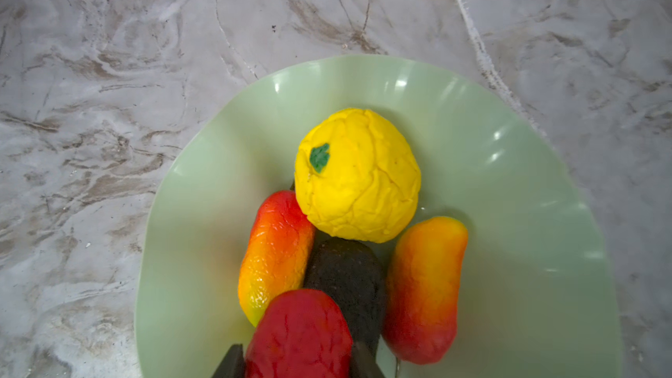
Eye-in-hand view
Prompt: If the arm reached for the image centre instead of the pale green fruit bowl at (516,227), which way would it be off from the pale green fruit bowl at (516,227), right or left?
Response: left

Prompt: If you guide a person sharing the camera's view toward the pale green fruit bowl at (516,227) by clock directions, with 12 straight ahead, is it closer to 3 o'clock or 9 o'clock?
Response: 3 o'clock

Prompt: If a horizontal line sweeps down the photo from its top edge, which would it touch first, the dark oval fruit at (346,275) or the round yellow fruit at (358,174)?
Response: the round yellow fruit

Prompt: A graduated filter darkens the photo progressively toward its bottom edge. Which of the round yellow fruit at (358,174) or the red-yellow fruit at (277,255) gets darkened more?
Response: the red-yellow fruit

